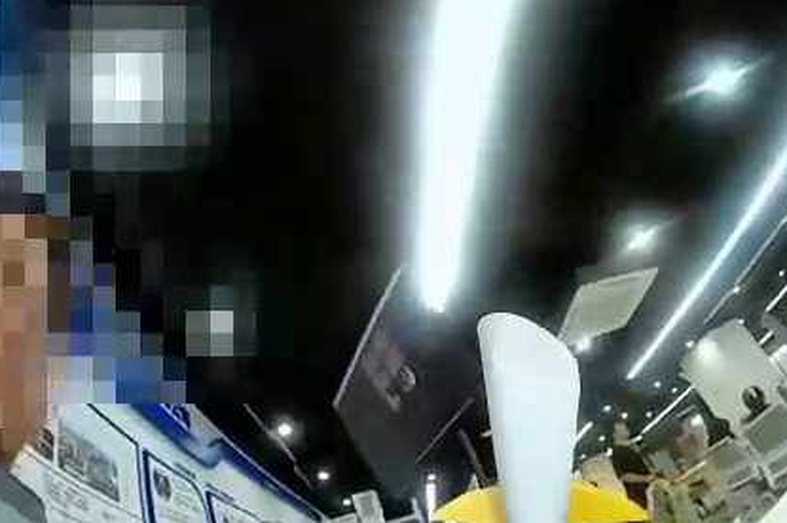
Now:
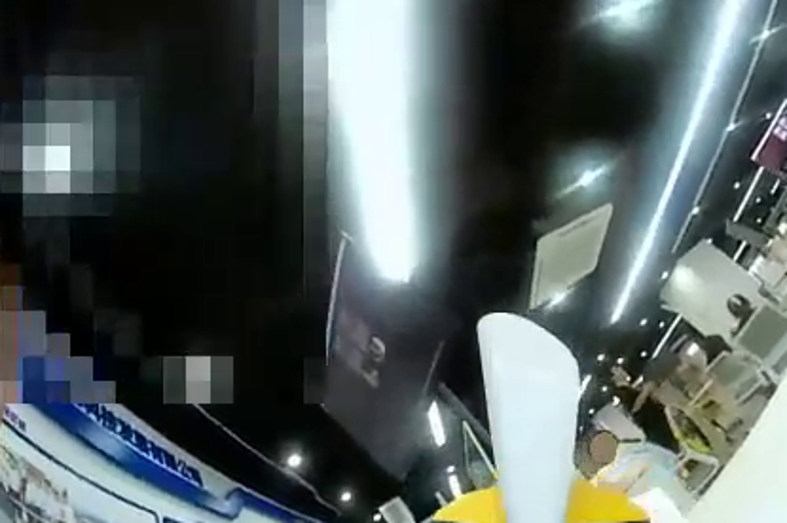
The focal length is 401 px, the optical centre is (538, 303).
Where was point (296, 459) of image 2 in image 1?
[287, 429]
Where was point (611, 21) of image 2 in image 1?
[701, 89]
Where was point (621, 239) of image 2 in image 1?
[657, 301]
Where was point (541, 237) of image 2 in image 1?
[582, 285]
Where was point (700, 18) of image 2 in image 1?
[786, 103]
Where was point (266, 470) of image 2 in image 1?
[254, 430]
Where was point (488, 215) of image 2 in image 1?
[537, 249]
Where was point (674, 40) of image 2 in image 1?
[756, 120]
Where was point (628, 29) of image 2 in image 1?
[716, 100]
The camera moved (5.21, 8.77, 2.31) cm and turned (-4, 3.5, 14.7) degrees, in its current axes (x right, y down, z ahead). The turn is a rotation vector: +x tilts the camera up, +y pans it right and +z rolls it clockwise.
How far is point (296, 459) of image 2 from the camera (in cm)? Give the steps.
Same point in image 1: (287, 429)
Lens distortion: too large to triangulate
Depth ≈ 305.3 cm
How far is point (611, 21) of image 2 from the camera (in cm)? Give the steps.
Same point in image 1: (701, 89)
Lens distortion: too large to triangulate
Depth ≈ 226.0 cm
